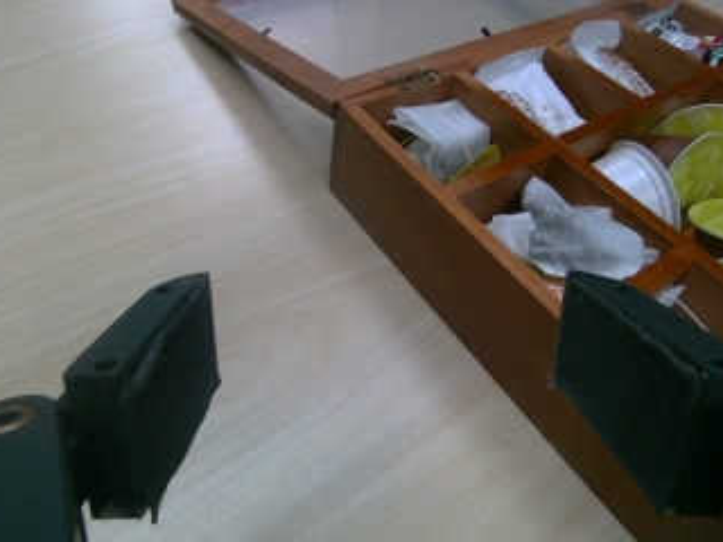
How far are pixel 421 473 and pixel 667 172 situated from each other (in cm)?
16.3

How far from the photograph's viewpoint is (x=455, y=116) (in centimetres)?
22.4

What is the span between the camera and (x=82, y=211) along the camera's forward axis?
219 mm

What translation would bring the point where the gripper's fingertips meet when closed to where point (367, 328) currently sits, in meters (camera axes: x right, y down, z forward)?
(-0.002, 0.016, 0.086)

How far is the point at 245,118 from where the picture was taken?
0.273 m

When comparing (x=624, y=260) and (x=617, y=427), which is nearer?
(x=617, y=427)

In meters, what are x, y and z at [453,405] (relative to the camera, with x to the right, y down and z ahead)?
(0.034, 0.050, 0.185)

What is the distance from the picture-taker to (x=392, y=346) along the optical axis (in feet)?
0.646

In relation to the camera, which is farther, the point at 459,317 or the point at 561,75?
the point at 561,75

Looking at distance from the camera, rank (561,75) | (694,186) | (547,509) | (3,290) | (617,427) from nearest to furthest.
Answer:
(617,427) → (547,509) → (3,290) → (694,186) → (561,75)

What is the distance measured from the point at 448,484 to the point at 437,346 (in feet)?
0.173

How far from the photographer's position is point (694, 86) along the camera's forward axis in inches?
9.73

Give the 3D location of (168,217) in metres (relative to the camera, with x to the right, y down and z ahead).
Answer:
(-0.090, -0.025, 0.223)

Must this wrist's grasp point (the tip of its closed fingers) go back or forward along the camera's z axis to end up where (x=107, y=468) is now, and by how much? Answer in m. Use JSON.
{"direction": "back", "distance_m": 0.049}

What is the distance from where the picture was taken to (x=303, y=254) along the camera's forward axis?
220 millimetres

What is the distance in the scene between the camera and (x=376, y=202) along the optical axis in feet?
0.695

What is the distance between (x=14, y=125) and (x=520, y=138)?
25.3 centimetres

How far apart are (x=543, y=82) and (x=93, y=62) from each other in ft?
0.852

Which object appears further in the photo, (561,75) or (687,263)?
(561,75)

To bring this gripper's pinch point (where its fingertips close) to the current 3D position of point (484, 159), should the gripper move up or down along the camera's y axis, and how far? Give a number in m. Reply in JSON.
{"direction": "up", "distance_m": 0.054}

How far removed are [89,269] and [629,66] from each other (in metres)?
0.298

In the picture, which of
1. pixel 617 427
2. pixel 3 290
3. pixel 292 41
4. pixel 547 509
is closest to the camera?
pixel 617 427

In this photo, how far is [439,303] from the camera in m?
0.202

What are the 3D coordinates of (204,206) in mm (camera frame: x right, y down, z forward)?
(-75, -31, 229)

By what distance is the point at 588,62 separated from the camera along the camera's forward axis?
257 millimetres

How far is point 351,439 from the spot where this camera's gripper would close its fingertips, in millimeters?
79

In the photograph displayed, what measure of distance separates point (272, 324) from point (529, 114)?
0.158 meters
